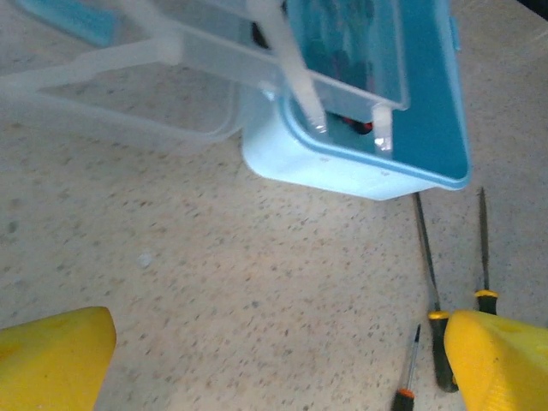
Input: Would a gripper moving from the thin screwdriver @ x=404, y=398 to the black-handled screwdriver @ x=488, y=297 need to go rightward in the frame?
Output: yes
Input: If you reflected this image in a mirror held along its bottom edge, would the reflection show the thin screwdriver @ x=404, y=398 to the left or right of the black-handled screwdriver @ x=488, y=297?
Output: left
Input: If fog creeps into the image from the top edge, which of the black-handled screwdriver @ x=488, y=297 or the thin screwdriver @ x=404, y=398 is swallowed first?
Output: the black-handled screwdriver
